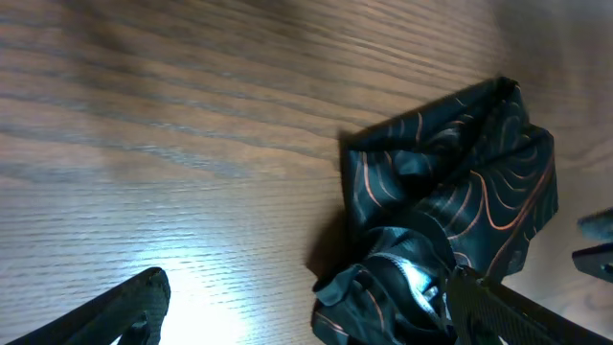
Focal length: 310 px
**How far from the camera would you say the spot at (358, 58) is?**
About 21.2 cm.

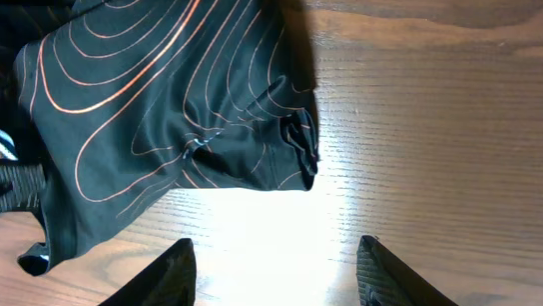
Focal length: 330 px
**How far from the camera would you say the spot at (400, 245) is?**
About 24.4 cm.

